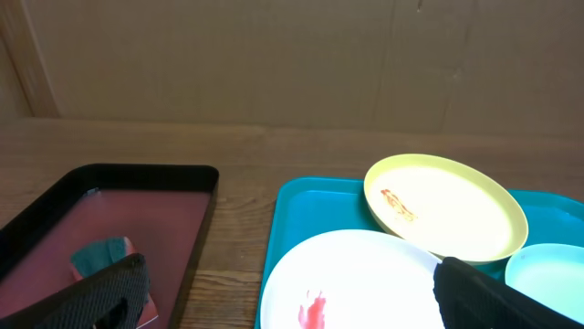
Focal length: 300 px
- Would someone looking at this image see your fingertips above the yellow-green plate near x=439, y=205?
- No.
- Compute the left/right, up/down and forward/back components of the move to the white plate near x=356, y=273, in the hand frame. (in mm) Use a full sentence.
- Expressed in the hand's own frame, the displacement to the white plate near x=356, y=273 is 62 millimeters right, 150 millimeters down and 143 millimeters forward.
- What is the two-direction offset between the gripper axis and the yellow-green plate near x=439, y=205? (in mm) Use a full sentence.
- The sideways and vertical offset from the gripper's axis to the yellow-green plate near x=439, y=205 is 192 millimeters right and 145 millimeters down.
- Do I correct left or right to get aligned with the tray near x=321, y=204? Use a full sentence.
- Relative to the gripper, the tray near x=321, y=204 is on the right.
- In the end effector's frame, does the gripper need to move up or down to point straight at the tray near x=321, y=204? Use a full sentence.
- In the gripper frame, pointing straight at the tray near x=321, y=204 requires the gripper to move down.
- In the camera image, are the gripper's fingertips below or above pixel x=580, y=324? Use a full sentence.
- The gripper's fingertips appear above pixel x=580, y=324 in the camera image.
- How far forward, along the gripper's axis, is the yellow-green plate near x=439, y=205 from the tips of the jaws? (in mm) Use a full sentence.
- The axial distance from the jaws to the yellow-green plate near x=439, y=205 is 255 millimeters.
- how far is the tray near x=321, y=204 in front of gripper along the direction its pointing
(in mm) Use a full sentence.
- Measured along the approach axis, the fingertips are short of the tray near x=321, y=204 by 261 millimeters.
